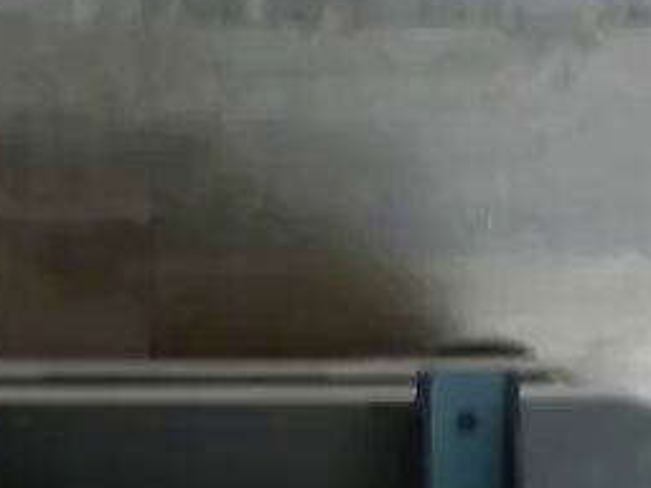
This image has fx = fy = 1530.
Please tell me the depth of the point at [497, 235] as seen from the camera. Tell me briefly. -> Seen from the camera, the point at [497, 235] lies at a depth of 101.8 cm.
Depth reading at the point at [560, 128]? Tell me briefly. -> The distance from the camera to the point at [560, 128] is 101.2 cm.
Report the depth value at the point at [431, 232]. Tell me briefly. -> The z-distance from the camera to the point at [431, 232] is 101.2 cm.
